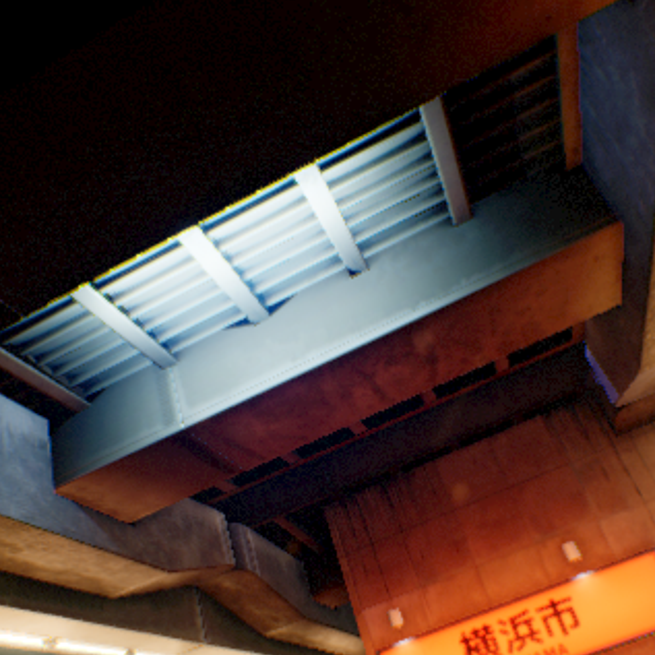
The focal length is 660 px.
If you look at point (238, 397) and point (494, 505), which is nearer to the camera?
point (238, 397)

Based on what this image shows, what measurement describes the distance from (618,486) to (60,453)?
11992 mm

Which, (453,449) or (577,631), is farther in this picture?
(453,449)

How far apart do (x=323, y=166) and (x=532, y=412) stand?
10.7 meters

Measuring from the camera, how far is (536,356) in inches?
582

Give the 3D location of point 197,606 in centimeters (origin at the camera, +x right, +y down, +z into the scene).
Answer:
(-331, 707, 1582)

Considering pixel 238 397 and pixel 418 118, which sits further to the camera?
pixel 238 397

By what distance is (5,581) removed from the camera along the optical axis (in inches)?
419

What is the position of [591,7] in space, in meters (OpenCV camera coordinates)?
(2.54, -2.96, 6.96)

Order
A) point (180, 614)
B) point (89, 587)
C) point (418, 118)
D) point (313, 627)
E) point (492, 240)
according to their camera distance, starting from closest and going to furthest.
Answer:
point (418, 118) → point (492, 240) → point (89, 587) → point (180, 614) → point (313, 627)

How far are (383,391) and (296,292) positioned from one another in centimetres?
219

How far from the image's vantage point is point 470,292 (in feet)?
32.4

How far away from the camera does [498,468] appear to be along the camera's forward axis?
16.1 metres

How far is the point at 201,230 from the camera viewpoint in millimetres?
9734

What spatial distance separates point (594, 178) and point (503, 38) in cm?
375

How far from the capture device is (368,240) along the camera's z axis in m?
10.9

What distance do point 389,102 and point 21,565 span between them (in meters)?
9.25

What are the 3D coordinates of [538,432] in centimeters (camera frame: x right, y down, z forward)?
(528, 268, 1617)

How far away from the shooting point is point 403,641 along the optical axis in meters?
14.4

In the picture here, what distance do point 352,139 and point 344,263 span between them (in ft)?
10.9

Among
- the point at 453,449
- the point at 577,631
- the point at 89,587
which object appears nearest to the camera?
the point at 89,587

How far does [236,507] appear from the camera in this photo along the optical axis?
18277mm

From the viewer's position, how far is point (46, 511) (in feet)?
33.9
